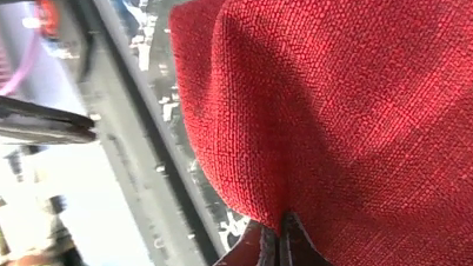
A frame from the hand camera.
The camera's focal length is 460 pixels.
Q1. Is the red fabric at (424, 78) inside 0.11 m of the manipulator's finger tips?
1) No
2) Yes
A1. 2) Yes

